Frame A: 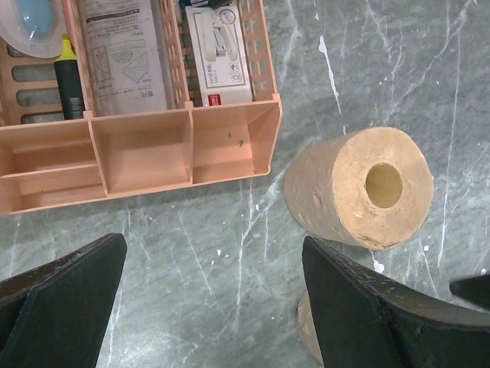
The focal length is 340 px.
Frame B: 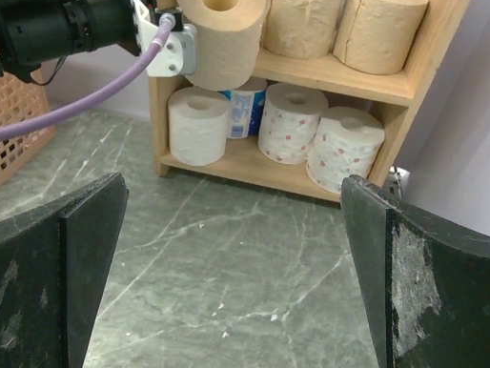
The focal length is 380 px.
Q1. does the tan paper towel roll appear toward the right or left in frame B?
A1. right

